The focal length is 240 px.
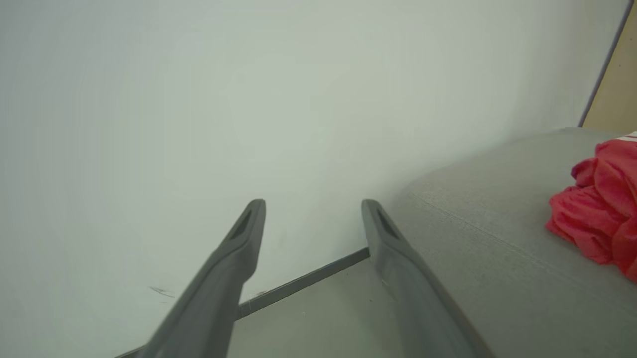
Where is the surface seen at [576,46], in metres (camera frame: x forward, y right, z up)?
(0.901, 1.041, 0.517)

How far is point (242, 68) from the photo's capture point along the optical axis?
36.5cm

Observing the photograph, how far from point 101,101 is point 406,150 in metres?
0.61

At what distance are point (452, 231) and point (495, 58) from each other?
0.57 metres

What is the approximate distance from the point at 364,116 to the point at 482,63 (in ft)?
1.33

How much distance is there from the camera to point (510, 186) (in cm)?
42.2

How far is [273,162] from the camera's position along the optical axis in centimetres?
45.5

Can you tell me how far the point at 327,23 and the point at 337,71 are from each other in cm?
8.1

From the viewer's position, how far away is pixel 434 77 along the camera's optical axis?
0.57 m

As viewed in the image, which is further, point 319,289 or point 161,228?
point 319,289

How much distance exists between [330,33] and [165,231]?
1.438 feet

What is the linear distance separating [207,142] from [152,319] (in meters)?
0.37

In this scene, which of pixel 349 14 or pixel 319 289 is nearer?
pixel 349 14

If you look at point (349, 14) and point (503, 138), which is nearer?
point (349, 14)

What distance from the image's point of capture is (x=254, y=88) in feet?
1.26

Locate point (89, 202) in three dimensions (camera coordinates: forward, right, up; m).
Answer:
(0.333, -0.326, -0.040)

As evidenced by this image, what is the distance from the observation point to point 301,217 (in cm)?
54.4

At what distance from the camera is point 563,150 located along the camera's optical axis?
1.843ft

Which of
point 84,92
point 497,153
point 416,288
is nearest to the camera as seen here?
point 416,288

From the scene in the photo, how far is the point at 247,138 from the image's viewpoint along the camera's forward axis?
413 mm

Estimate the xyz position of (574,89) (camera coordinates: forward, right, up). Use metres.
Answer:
(1.071, 1.211, 0.401)

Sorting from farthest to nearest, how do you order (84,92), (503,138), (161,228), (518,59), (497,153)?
(503,138)
(518,59)
(497,153)
(161,228)
(84,92)

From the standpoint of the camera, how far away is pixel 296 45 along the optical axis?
390 millimetres
